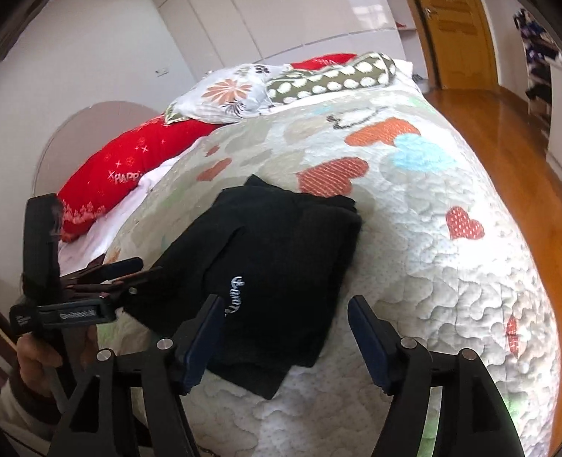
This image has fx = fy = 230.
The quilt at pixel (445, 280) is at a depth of 13.6 cm.
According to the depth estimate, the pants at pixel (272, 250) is 17.1 cm from the camera.
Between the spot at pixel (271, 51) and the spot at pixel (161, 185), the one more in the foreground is the spot at pixel (161, 185).
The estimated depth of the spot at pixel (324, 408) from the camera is 10.8 cm.
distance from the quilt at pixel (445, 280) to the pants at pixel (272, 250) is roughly 13.7 cm
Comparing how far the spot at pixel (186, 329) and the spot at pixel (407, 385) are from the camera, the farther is the spot at pixel (186, 329).
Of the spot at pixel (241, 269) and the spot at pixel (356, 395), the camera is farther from the spot at pixel (241, 269).
